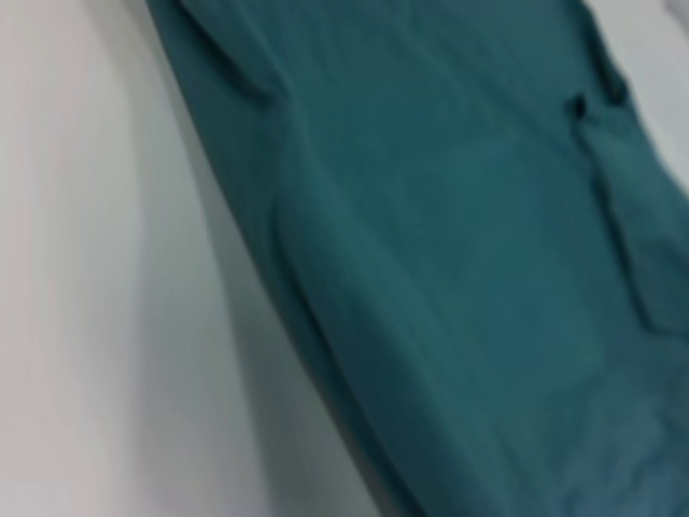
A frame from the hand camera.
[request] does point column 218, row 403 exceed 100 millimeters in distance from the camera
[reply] yep
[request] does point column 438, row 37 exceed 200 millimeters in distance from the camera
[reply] yep
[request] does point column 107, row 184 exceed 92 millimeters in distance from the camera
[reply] yep
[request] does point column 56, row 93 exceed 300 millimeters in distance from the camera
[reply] nope
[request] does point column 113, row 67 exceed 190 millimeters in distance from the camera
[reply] yep
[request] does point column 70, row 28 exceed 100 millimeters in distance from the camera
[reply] yep
